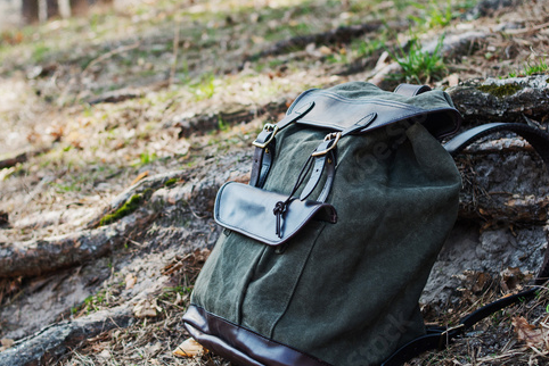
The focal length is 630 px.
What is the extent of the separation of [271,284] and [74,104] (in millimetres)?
3405

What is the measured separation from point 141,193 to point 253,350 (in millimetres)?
1462

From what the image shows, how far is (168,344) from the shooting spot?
2.43m

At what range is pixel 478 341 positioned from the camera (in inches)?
77.9

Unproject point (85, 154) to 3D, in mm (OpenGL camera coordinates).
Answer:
(-1196, 184, -3954)

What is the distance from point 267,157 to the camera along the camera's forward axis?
7.36ft

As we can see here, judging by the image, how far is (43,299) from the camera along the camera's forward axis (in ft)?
9.70

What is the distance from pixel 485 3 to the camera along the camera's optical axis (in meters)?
4.11

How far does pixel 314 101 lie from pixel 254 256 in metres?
0.62

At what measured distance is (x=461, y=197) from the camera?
2421mm

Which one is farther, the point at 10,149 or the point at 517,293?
the point at 10,149

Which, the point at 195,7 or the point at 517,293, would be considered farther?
the point at 195,7

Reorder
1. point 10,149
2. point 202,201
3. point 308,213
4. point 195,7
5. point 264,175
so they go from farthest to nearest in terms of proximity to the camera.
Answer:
point 195,7 → point 10,149 → point 202,201 → point 264,175 → point 308,213

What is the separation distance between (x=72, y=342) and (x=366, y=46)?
2499mm

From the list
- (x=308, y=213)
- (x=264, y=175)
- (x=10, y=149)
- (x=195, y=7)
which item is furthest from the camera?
(x=195, y=7)

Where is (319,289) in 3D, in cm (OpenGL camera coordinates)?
(13, -32, -187)

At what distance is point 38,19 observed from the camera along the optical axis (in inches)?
456

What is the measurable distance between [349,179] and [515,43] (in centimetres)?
174

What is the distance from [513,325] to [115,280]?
173 centimetres

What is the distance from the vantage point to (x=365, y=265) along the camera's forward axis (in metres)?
1.91

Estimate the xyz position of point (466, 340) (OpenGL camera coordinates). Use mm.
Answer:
(602, -497, -2003)

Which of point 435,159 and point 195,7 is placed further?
point 195,7

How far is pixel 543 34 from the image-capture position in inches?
122
